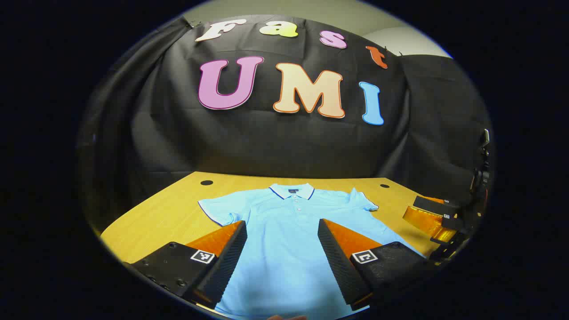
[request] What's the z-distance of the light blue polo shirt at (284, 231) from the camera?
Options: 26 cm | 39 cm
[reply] 26 cm
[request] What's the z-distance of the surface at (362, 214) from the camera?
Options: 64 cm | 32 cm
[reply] 32 cm
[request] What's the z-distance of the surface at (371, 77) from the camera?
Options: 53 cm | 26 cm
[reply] 53 cm
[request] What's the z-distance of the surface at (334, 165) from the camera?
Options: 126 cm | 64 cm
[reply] 64 cm
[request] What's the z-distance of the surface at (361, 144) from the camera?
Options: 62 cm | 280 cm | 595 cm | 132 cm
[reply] 62 cm
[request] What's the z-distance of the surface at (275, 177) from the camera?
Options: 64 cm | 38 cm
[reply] 64 cm
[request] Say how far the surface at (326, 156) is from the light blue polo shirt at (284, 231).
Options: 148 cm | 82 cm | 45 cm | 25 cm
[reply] 45 cm
